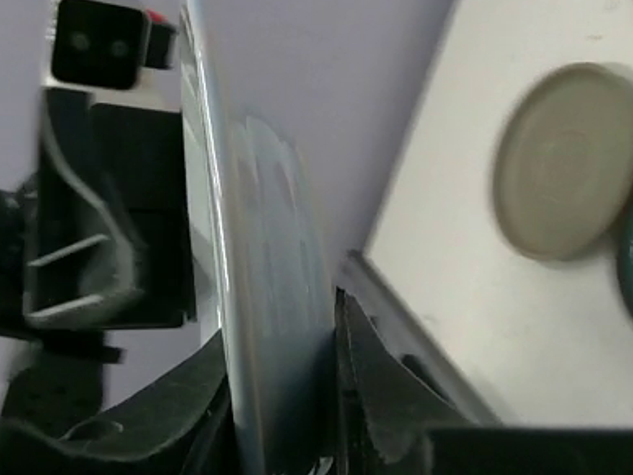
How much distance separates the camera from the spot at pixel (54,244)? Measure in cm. Its depth is about 25.4 centimetres.
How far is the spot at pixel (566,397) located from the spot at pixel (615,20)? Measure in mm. roughly 268 millimetres
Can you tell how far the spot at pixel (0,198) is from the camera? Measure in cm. 33.3 centimetres or so.
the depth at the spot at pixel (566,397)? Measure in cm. 43.5 centimetres.
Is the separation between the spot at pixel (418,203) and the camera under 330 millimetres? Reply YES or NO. NO
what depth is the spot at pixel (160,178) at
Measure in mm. Close to 288 millimetres.
